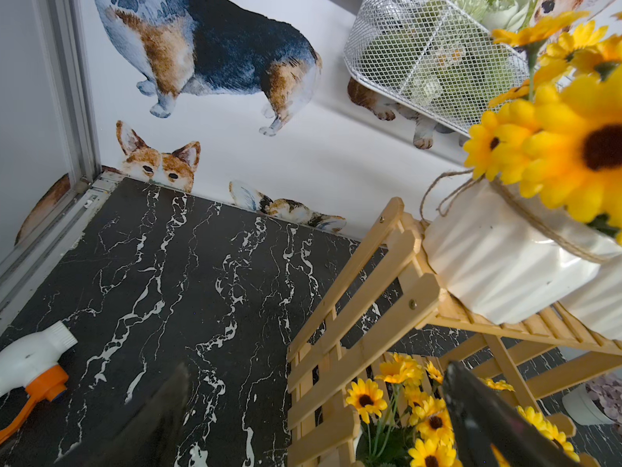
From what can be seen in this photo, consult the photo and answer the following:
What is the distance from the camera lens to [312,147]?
20.44 inches

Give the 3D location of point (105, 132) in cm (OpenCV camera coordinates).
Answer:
(-36.7, -17.0, 47.3)

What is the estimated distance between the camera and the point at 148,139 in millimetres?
485

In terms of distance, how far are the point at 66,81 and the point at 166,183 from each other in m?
0.204

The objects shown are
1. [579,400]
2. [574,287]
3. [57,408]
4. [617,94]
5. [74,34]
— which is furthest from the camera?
[579,400]

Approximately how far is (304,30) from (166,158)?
1.099 feet

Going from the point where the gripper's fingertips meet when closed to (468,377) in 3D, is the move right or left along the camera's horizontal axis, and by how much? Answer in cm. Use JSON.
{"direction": "right", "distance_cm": 5.0}

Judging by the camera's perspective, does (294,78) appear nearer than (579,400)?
Yes

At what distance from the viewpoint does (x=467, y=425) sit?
0.279 ft

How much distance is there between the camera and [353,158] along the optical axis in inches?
21.37

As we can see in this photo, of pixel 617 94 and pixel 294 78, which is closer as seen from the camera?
pixel 617 94

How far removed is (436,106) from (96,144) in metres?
0.582

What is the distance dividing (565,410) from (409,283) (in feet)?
2.214

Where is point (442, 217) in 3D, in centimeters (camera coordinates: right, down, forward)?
(10.1, -1.2, 19.7)

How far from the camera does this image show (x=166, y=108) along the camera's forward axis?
0.454 metres

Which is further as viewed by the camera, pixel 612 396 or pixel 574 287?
pixel 612 396

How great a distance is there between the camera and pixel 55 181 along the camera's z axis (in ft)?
1.474

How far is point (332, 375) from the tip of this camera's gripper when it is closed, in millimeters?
185

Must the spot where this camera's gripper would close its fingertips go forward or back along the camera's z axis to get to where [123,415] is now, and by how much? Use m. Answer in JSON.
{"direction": "back", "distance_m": 0.026}

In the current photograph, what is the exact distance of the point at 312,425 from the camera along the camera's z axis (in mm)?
305

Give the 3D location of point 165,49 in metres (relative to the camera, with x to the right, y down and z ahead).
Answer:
(-0.221, -0.263, 0.398)

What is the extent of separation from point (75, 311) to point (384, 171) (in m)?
0.559

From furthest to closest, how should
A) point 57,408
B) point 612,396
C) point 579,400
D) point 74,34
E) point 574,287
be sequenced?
point 579,400 > point 612,396 > point 74,34 > point 57,408 > point 574,287

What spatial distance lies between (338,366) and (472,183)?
0.191 metres

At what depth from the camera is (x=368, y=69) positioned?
327 mm

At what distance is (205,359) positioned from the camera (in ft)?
1.171

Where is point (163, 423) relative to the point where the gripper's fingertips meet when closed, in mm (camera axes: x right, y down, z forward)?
(-46, 5, -16)
